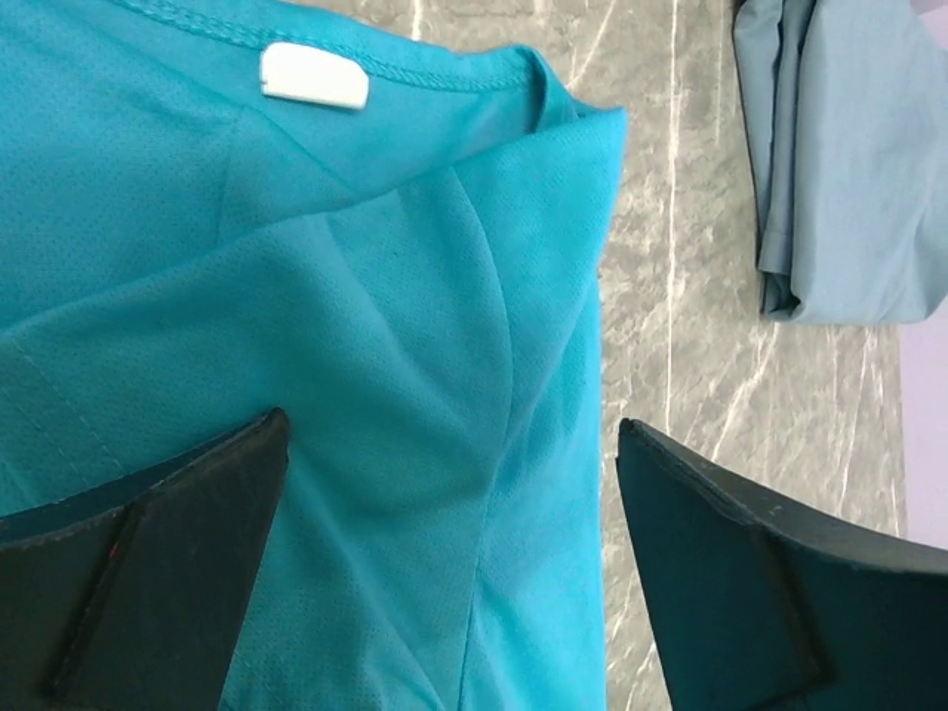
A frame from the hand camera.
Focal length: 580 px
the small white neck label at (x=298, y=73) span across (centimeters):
1.4
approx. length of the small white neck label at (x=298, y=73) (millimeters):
29
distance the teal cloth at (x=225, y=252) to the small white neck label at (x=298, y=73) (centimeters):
5.3
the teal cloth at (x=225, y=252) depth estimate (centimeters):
13.0
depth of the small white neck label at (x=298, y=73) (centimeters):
14.7
